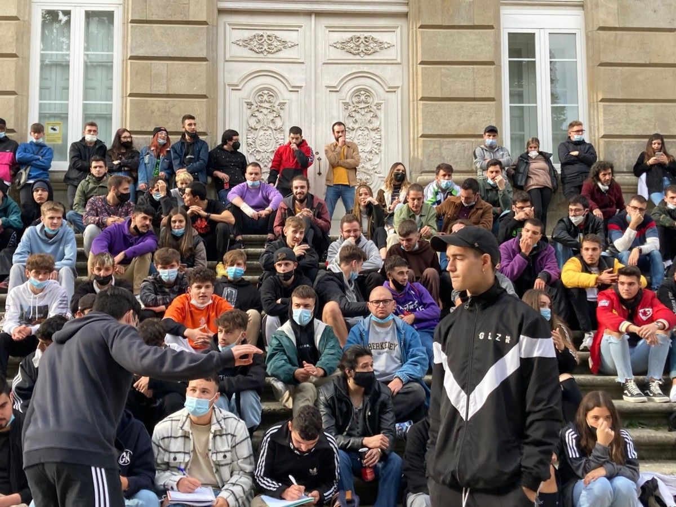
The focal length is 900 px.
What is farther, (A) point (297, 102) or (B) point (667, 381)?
(A) point (297, 102)

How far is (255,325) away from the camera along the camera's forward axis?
888cm

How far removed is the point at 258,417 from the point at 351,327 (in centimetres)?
176

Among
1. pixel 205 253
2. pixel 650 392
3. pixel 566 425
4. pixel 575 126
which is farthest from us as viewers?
pixel 575 126

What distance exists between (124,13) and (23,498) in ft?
30.5

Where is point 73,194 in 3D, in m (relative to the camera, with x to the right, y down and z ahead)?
(-3.73, -0.84, 12.74)

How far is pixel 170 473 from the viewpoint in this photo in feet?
22.2

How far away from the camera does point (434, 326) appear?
30.1ft

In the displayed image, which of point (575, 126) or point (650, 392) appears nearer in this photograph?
point (650, 392)

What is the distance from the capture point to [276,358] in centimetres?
806

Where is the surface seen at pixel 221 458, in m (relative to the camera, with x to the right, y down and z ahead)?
(-0.89, 1.57, 6.90)

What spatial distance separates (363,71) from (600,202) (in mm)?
4273

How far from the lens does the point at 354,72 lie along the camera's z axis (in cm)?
1408

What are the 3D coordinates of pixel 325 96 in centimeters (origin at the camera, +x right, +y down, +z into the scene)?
(-20, -243, 1400)

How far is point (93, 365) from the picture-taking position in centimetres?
463

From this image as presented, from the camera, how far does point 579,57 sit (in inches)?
562

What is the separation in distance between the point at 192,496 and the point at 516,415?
3.19m

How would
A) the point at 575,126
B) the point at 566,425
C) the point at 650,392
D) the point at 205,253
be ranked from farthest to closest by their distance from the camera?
the point at 575,126 > the point at 205,253 > the point at 650,392 > the point at 566,425

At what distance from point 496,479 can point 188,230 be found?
22.4ft

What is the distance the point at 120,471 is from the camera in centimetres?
632

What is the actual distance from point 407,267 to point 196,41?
6017 millimetres

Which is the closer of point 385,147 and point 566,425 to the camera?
point 566,425

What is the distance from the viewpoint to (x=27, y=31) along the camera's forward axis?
13672 mm
